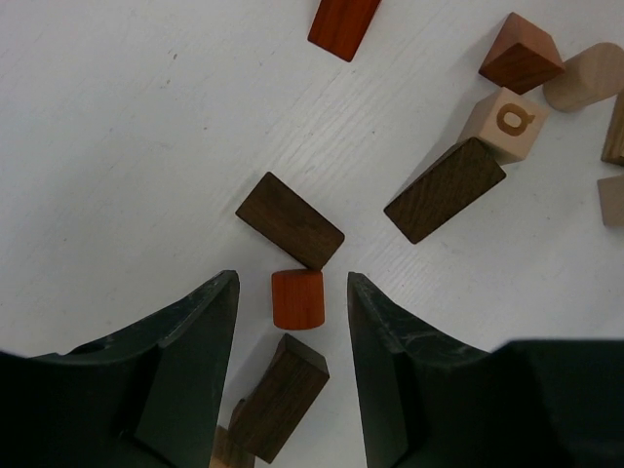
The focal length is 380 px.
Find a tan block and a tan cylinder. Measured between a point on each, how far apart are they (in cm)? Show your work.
Tan block: pixel (505, 121), depth ≈ 20.5 cm
Tan cylinder: pixel (592, 78), depth ≈ 20.6 cm
Difference across the image ≈ 5.3 cm
Depth difference = 20.6 − 20.5 = 0.1 cm
Straight-line distance = √(difference across the image² + depth difference²) = √(5.3² + 0.1²) = 5.3 cm
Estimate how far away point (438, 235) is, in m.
0.236
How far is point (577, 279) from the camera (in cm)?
24.1
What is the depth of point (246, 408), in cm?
20.7
